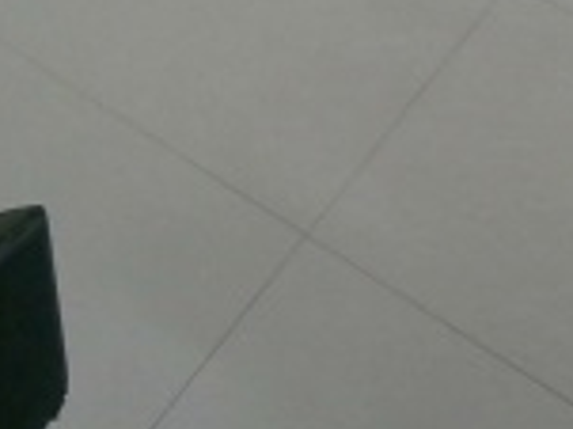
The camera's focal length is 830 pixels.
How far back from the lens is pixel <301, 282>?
Around 19.6 centimetres.
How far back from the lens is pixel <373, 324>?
Around 18.8 centimetres.
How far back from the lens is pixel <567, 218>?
Around 19.1 centimetres.
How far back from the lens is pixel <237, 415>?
Around 18.5 centimetres.
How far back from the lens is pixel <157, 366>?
Around 19.3 centimetres.
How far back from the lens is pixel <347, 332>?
Around 18.8 centimetres.
